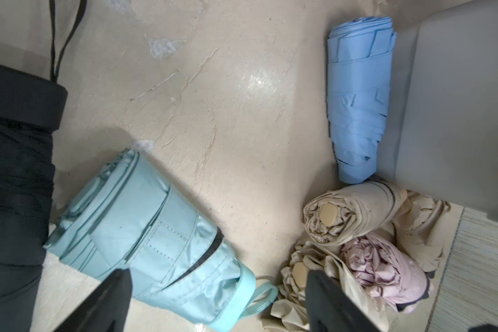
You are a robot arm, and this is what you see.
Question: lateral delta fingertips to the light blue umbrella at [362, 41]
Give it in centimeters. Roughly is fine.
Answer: Just about 13 cm to the right.

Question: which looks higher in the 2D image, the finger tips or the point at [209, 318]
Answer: The finger tips are higher in the 2D image.

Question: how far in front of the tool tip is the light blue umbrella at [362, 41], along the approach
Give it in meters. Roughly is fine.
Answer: About 0.18 m.

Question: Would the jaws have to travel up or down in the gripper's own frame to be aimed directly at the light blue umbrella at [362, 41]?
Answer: Move the gripper up.

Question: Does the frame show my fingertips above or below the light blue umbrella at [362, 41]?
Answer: In the frame, the fingertips are below the light blue umbrella at [362, 41].

